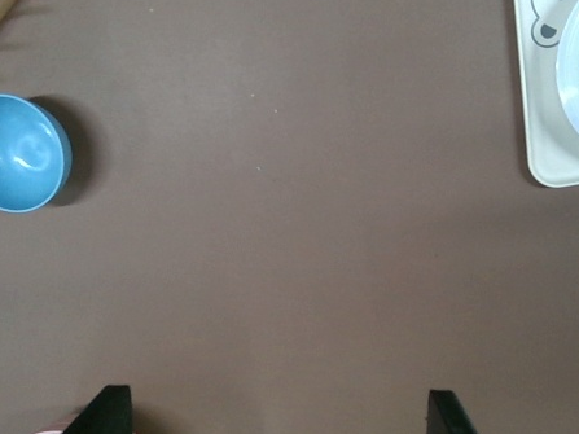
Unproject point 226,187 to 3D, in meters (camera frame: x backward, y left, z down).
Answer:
(-0.618, 0.077, -0.036)

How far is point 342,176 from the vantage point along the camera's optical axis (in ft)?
1.959

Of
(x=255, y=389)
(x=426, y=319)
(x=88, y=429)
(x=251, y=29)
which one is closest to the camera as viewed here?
(x=88, y=429)

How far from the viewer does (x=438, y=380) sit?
25.08 inches

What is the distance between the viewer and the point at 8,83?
624 mm

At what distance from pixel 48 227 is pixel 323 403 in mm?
427

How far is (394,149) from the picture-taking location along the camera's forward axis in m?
0.583

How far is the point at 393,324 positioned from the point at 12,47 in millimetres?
572

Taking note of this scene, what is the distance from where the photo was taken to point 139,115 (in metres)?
0.612

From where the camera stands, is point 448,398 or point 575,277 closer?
point 448,398

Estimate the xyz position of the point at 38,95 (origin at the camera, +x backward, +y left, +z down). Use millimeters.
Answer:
(-622, 304, -147)

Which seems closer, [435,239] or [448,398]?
[448,398]

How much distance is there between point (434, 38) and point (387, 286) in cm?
29.6

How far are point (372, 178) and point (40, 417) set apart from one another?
1.897 ft

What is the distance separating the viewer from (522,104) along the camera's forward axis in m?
0.555

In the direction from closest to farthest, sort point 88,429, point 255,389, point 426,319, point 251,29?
point 88,429 → point 251,29 → point 426,319 → point 255,389

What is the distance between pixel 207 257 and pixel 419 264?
10.37 inches

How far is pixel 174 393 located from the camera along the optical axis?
689mm

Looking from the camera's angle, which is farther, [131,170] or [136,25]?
[131,170]

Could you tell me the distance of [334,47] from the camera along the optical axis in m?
0.567

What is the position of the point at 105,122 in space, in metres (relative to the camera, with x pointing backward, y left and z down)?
(-0.619, 0.222, -0.114)

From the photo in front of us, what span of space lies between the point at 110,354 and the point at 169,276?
0.145m

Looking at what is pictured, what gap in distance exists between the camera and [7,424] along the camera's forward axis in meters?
0.734
